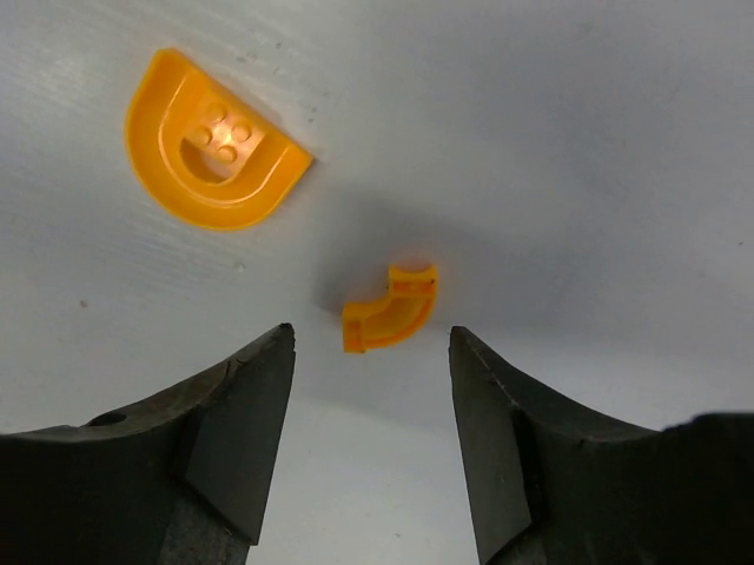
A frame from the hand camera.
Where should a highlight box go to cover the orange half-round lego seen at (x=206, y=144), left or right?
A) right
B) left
B

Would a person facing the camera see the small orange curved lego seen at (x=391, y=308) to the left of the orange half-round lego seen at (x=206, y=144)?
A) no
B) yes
B

